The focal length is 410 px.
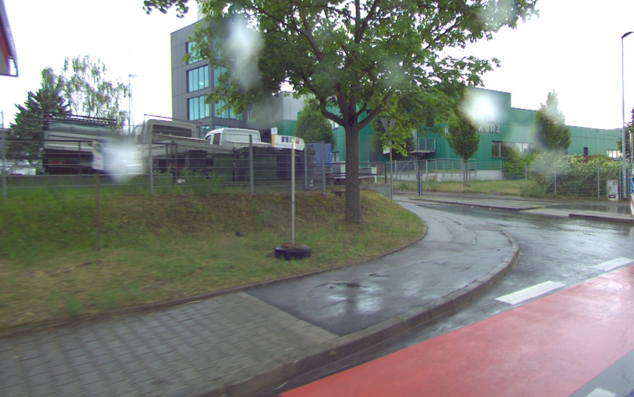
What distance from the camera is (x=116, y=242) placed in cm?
691

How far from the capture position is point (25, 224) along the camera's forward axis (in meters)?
6.62

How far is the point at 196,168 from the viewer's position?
1125 centimetres

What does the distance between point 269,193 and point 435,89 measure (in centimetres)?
519

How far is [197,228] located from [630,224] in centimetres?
1451

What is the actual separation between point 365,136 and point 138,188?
35.0 meters

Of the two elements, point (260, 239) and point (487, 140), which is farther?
point (487, 140)

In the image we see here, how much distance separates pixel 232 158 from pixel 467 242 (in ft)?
22.6

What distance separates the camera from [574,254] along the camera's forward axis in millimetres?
7895

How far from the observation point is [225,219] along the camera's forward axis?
890cm

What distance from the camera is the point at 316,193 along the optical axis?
39.0ft

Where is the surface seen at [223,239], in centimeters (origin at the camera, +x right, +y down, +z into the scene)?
(-180, 76, 794)

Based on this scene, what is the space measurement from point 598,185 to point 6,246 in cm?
3165

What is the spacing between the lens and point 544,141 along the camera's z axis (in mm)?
28829

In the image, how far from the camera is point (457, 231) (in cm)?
999

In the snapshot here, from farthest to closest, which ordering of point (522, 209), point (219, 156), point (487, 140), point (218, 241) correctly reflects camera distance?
point (487, 140) > point (522, 209) > point (219, 156) > point (218, 241)

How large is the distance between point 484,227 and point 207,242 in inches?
279

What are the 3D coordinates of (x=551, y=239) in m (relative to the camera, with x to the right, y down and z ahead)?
(5.51, 0.93, 9.54)

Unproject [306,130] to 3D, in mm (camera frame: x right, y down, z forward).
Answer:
(-1112, -6662, 41376)

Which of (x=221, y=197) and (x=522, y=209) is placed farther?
(x=522, y=209)

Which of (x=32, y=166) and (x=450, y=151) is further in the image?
(x=450, y=151)

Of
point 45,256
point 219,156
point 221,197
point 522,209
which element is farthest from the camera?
point 522,209

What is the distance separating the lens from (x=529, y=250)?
27.2 feet
